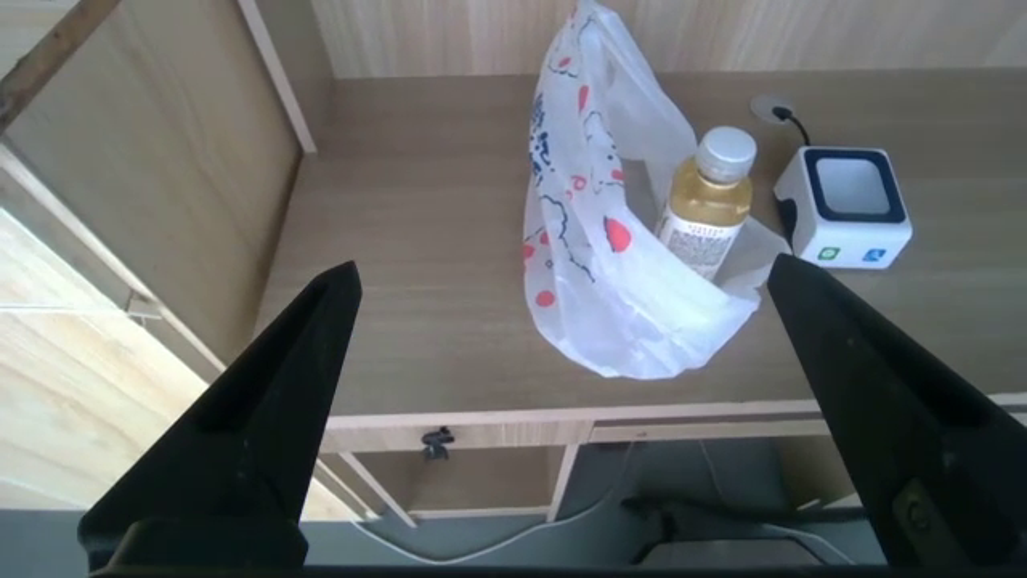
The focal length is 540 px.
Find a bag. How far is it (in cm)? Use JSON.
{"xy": [636, 318], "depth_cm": 42.2}
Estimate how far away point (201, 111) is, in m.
0.44
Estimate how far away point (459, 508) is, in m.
0.97
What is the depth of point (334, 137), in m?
0.64
